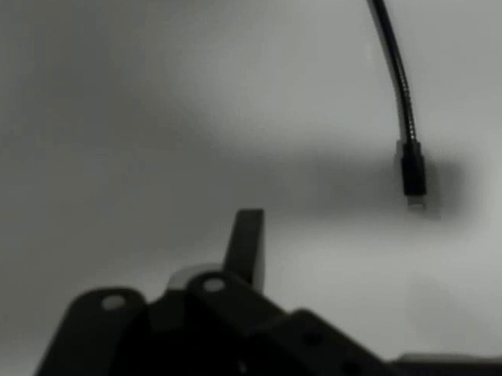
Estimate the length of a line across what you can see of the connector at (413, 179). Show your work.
Physical size ≈ 2.5 cm
Edge pixels: (411, 141), (416, 206)
Size in pixels = √((416 − 411)² + (206 − 141)²) = 65 px
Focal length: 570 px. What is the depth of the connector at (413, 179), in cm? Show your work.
Depth = focal length × physical size ÷ size in pixels = 570 × 2.5 ÷ 65 = 21.9 cm
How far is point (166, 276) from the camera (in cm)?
23.6
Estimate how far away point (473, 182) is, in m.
0.214
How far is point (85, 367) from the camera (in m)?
0.090
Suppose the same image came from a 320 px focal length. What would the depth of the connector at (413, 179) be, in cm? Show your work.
Depth = focal length × physical size ÷ size in pixels = 320 × 2.5 ÷ 65 = 12.3 cm
